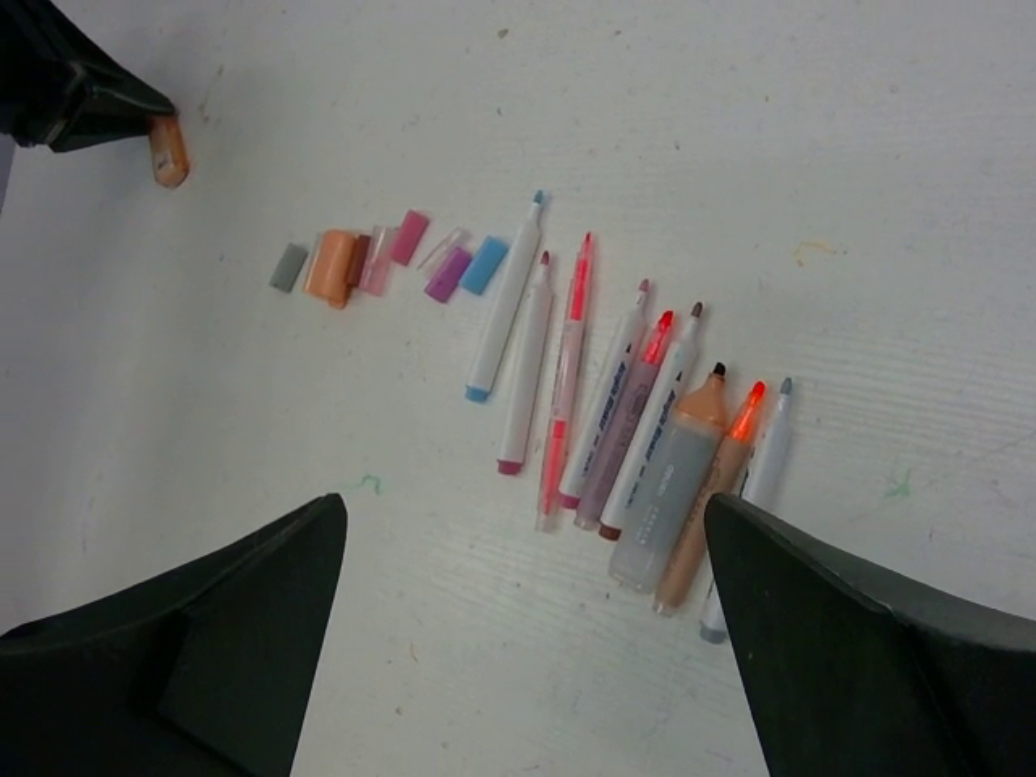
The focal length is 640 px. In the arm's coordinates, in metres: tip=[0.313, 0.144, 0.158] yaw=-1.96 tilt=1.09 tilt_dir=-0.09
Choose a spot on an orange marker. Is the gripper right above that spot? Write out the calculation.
Orange marker: at (735, 445)
Going straight down, the gripper lands at: (683, 479)
Error right in the picture ≈ 0.021 m
Error up in the picture ≈ 0.014 m
Picture right, in the arm's axes = (cos(yaw), sin(yaw)) = (cos(-1.96), sin(-1.96)) = (-0.379, -0.925)
Picture up, in the arm's axes = (-sin(yaw), cos(yaw)) = (0.925, -0.379)
Move = error right * picture right + error up * picture up = 0.021 * (-0.379, -0.925) + 0.014 * (0.925, -0.379) = (0.005, -0.025) m
Goal = tip + move = (0.313, 0.144) + (0.005, -0.025) = (0.318, 0.119) m
Distance to move = sqrt(0.005^2 + (-0.025)^2) = 0.025 m
Lined up (within 0.02 m)? 0.025 >= 0.02, so no
